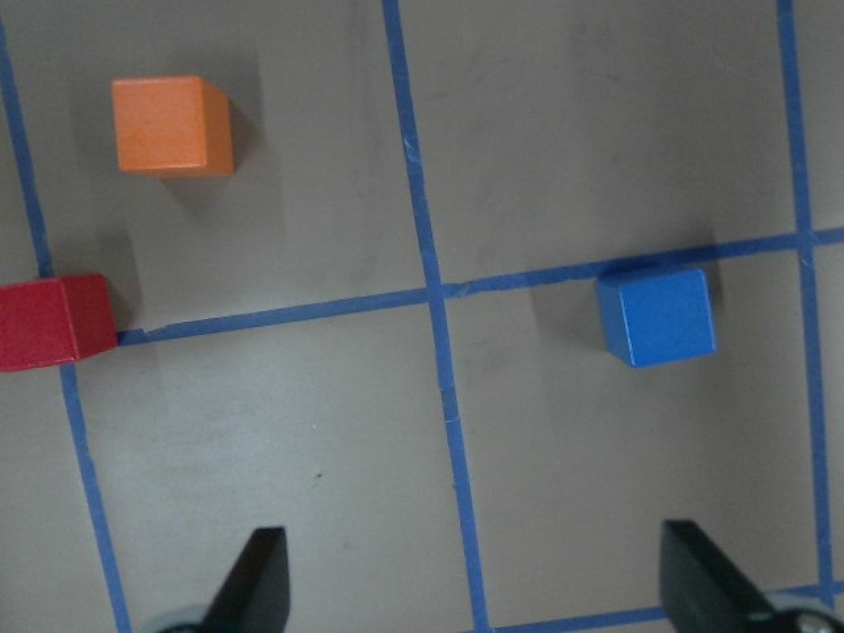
For the fingers to line up with the blue block seen at (654, 309), the hand should shift 118 mm right.
Centering the tool tip on the red block seen at (57, 319) calls for a sideways translation of 222 mm left.
Moving straight along its axis, the tool tip reaches the level of the blue block seen at (654, 309) after 193 mm.
The forward distance from the fingertips along the approach axis to the red block seen at (57, 319) is 193 mm.
